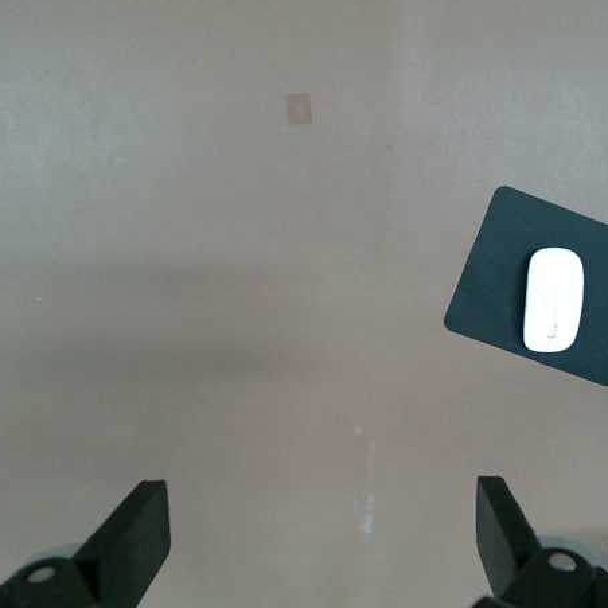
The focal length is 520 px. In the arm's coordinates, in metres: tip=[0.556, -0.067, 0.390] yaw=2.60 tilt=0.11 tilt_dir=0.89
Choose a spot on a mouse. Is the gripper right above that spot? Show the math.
Mouse: at (556, 272)
Spot straight below the gripper: (354, 275)
Offset right in the picture ≈ 0.208 m
Offset up in the picture ≈ 0.004 m
Picture right, in the arm's axes = (cos(yaw), sin(yaw)) = (cos(2.60), sin(2.60)) = (-0.857, 0.516)
Picture up, in the arm's axes = (-sin(yaw), cos(yaw)) = (-0.516, -0.857)
Move = offset right × picture right + offset up × picture up = 0.208 × (-0.857, 0.516) + 0.004 × (-0.516, -0.857) = (-0.180, 0.104) m
Target = tip + move = (0.556, -0.067) + (-0.180, 0.104) = (0.376, 0.037) m
Distance to move = √((-0.180)² + 0.104²) = 0.208 m
Lined up (within 0.02 m)? 0.208 ≥ 0.02, so no
